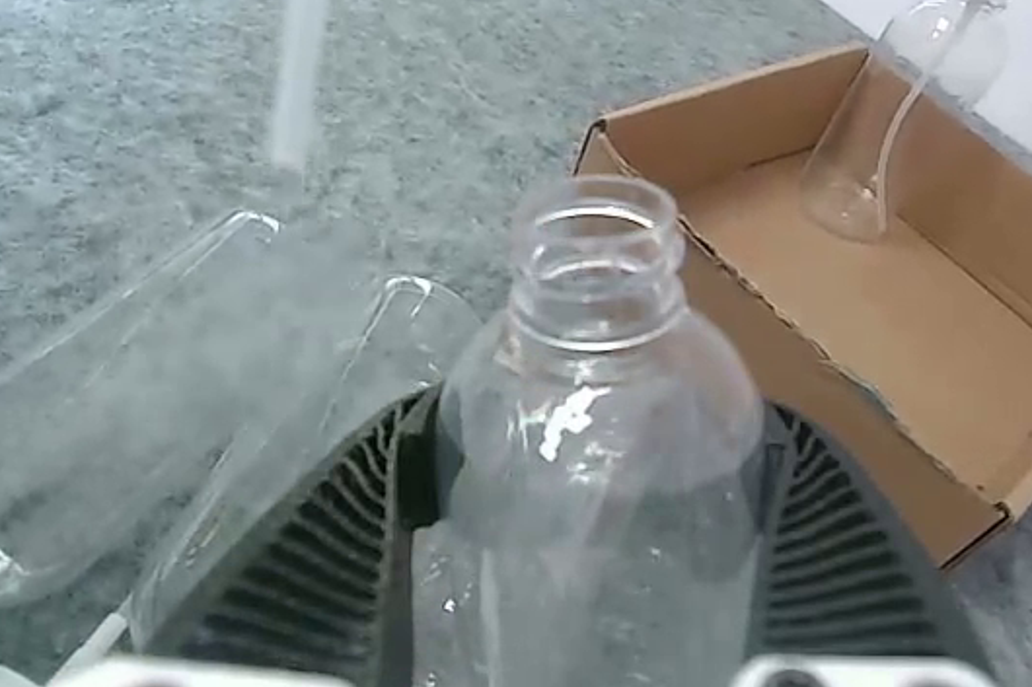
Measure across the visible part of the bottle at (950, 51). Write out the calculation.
Physical span ≈ 3.9 cm
Edges: (899, 14), (991, 80)
Apparent span = √((991 − 899)² + (80 − 14)²) = 113 px
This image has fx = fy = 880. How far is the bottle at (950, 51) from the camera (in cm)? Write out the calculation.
Depth = focal length × physical span ÷ apparent span = 880 × 3.9 ÷ 113 = 30.4 cm
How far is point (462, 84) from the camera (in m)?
0.353
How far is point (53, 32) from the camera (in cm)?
30.5
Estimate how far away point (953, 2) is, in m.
0.300
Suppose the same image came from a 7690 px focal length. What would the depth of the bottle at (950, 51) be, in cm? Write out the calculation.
Depth = focal length × physical span ÷ apparent span = 7690 × 3.9 ÷ 113 = 265.4 cm
